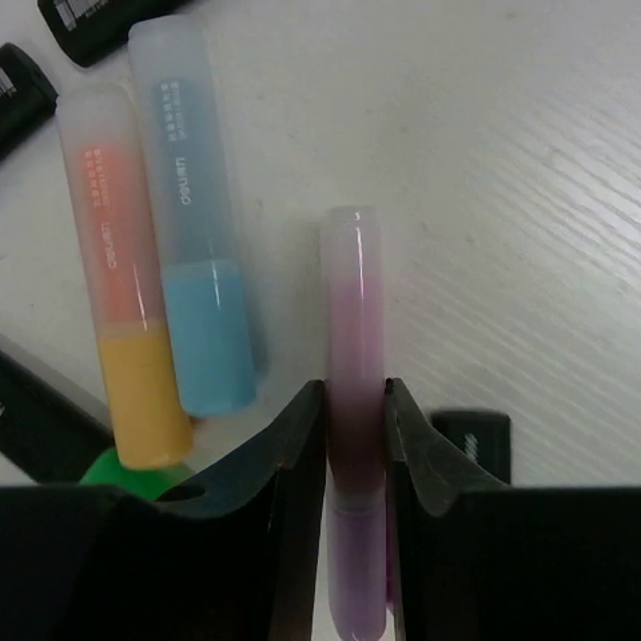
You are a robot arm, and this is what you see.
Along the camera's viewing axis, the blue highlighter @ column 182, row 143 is 15.1 cm out.
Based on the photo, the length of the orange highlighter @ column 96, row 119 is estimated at 11.6 cm.
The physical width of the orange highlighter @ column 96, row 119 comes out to 2.2 cm.
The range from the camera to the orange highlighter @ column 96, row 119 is 15.4 cm.
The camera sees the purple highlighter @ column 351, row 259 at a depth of 13.7 cm.
